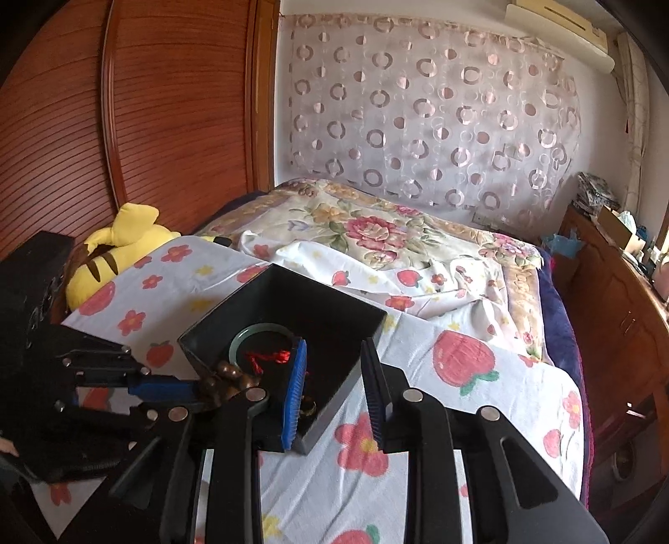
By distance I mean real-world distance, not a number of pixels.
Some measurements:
Give me the direct distance from the spot at (245, 399) to the spot at (283, 180). No need to be exact.
Answer: Approx. 240 cm.
Tell me how far it is between the spot at (265, 110) and the spot at (323, 276). No need to be exact.
Answer: Approx. 183 cm.
Does the spot at (265, 110) appear closer to the camera than the spot at (283, 180) in this picture?
Answer: Yes.
